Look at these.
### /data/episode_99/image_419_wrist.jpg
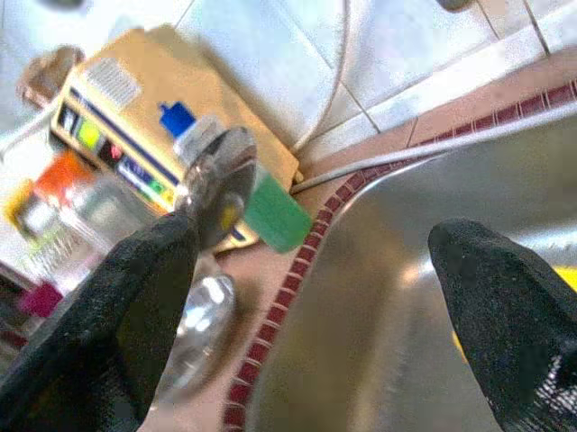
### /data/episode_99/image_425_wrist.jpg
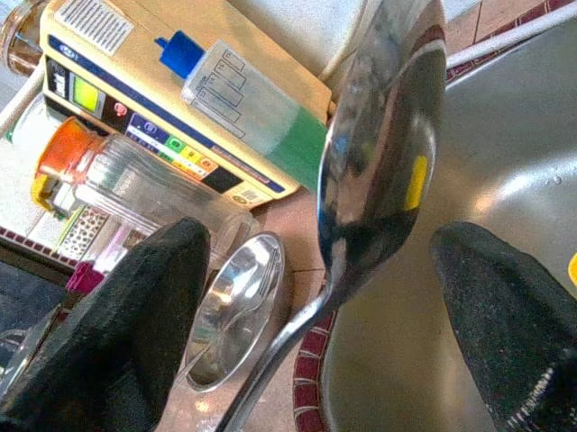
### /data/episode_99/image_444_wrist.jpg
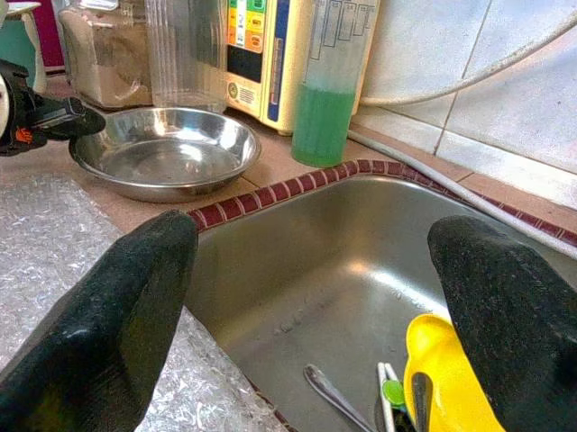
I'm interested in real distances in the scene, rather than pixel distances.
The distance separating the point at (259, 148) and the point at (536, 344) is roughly 298 mm.
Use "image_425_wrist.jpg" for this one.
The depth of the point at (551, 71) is 261 mm.
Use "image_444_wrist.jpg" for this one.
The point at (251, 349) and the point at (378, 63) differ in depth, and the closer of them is the point at (251, 349).
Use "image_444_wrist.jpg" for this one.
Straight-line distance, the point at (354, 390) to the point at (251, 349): 106 mm.
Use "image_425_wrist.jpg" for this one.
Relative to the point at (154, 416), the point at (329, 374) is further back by 191 mm.
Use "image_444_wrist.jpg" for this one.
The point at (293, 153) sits 401 mm from the camera.
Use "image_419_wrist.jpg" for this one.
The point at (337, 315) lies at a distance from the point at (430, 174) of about 172 mm.
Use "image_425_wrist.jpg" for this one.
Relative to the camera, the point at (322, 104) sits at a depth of 419 mm.
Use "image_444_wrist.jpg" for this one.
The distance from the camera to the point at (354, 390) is 340 mm.
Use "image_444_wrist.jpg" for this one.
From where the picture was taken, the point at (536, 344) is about 60 mm away.
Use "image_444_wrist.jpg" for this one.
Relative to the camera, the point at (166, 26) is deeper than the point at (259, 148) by 66 mm.
